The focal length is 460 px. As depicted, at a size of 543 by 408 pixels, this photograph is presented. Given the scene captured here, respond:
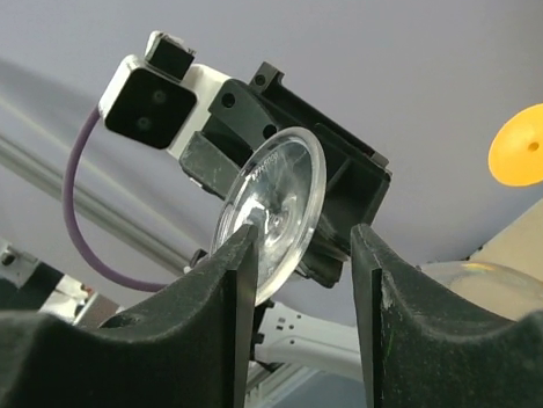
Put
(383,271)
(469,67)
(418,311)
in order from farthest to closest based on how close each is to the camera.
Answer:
(469,67) → (383,271) → (418,311)

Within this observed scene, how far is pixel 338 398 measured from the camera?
0.855m

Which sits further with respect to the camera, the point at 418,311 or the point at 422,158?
the point at 422,158

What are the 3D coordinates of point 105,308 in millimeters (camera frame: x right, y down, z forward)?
(-410, 260, 1179)

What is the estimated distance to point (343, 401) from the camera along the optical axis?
83.7 cm

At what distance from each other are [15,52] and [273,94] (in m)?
0.650

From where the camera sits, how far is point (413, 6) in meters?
0.628

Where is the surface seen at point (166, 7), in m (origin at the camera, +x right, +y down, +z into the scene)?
(-0.154, -0.289, 0.668)

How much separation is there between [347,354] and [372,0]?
18.95 inches

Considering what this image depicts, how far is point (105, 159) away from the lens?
814 millimetres

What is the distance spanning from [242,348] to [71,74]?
74.1 cm

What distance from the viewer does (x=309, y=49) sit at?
67.5 centimetres

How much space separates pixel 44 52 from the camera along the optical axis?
727mm

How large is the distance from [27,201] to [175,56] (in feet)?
2.710

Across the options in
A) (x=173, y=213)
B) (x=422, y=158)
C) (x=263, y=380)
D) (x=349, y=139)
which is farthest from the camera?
(x=263, y=380)

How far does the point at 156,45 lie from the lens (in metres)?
0.252

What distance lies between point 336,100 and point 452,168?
9.25 inches

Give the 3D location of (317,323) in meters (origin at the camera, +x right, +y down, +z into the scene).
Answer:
(0.058, 0.148, 0.569)

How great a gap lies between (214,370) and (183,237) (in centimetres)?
80.4

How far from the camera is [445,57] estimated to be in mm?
660

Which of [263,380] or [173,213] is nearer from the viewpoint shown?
[173,213]

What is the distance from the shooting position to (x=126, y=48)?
27.91 inches

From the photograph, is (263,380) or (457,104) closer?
(457,104)
